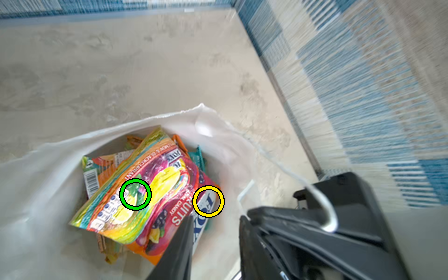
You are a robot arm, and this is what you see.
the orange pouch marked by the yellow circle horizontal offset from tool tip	left: 0.8 centimeters
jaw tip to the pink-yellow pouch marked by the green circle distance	12.5 centimeters
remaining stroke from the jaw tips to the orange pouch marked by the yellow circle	9.9 centimeters
